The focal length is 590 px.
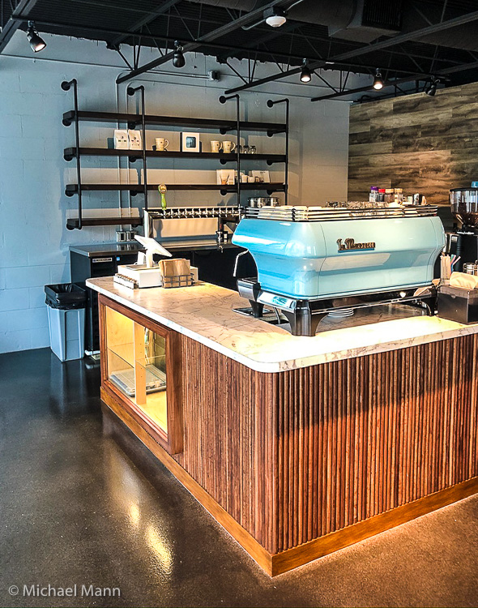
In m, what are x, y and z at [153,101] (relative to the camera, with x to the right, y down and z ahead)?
(-1.01, -2.39, 6.93)

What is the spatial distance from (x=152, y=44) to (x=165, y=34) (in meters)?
0.42

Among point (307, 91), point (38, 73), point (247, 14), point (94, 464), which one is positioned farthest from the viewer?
point (307, 91)

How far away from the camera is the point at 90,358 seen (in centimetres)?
607

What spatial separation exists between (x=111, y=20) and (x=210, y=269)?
2727 mm

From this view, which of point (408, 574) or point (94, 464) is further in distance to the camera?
point (94, 464)

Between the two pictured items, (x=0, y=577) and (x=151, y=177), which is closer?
(x=0, y=577)

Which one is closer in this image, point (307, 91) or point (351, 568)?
point (351, 568)

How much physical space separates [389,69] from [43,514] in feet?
18.6

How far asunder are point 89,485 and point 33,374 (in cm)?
249

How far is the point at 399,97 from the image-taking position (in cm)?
770

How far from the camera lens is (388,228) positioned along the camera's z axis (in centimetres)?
288

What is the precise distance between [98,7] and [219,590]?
199 inches

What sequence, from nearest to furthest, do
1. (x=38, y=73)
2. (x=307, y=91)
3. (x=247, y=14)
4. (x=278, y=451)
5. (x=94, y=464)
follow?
(x=278, y=451), (x=94, y=464), (x=247, y=14), (x=38, y=73), (x=307, y=91)

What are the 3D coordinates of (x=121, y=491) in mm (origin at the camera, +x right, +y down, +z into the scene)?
(-656, 1050, 3283)

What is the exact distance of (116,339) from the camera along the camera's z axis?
4.30 m

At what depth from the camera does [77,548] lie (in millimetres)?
2748

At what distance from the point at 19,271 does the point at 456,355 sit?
4942mm

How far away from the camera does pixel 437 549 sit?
271 centimetres

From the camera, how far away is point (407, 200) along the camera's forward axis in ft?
22.1

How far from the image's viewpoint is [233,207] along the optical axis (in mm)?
7445

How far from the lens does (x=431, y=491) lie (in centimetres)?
300

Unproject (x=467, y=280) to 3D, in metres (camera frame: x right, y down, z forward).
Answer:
(1.17, -0.12, 3.01)
